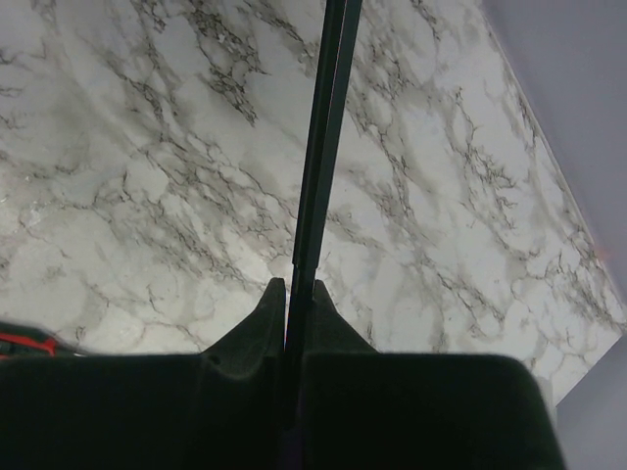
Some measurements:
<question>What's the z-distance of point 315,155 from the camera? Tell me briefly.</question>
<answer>The z-distance from the camera to point 315,155 is 10cm.</answer>
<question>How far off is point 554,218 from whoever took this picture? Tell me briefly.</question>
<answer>From the lens, point 554,218 is about 54cm away.</answer>
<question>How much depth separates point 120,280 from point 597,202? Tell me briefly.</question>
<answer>Point 597,202 is more remote from the camera than point 120,280 by 16cm.</answer>
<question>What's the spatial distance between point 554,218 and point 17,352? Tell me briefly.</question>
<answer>Point 554,218 and point 17,352 are 64cm apart.</answer>
